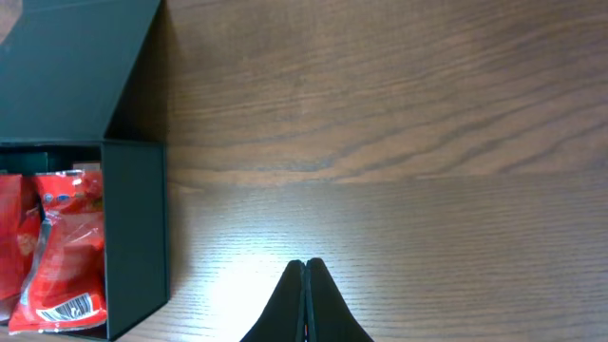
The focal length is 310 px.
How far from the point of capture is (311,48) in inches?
11.69

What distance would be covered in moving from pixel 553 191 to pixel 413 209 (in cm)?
11.2

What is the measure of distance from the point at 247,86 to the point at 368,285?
0.750 ft

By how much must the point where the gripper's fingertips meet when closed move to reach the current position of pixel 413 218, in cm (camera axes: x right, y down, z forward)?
(10.3, 1.0, 18.6)

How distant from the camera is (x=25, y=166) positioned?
0.326m

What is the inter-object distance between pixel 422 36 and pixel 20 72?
1.358 ft

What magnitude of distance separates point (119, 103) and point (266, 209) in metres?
0.168

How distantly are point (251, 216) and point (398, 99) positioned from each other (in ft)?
0.601

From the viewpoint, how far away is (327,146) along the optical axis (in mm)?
297

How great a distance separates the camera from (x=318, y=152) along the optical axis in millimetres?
299

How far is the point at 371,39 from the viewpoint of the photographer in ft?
0.930

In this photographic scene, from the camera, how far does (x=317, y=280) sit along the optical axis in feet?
0.249

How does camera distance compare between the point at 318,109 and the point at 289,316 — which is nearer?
the point at 289,316

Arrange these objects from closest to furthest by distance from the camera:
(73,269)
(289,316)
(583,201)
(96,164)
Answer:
(289,316)
(583,201)
(73,269)
(96,164)

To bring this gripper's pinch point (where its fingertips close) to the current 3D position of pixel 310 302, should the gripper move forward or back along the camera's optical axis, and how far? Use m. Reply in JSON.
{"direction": "back", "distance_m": 0.026}

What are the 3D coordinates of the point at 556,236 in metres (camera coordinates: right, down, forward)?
(0.213, 0.056, 0.255)

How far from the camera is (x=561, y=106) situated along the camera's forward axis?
0.821 ft

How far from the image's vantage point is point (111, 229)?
0.272 m

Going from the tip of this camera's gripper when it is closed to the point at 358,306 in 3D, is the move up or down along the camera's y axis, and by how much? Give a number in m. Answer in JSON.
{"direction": "down", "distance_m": 0.097}

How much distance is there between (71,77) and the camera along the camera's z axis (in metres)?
0.307

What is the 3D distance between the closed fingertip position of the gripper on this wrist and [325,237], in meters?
0.210

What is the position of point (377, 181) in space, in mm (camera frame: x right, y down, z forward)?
(71, 12, 287)

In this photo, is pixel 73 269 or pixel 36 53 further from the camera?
pixel 36 53

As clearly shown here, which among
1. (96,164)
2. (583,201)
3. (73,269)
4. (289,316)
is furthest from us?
(96,164)

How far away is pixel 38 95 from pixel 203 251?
0.229 m

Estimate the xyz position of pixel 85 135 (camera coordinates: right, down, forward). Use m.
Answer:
(-0.189, -0.030, 0.267)
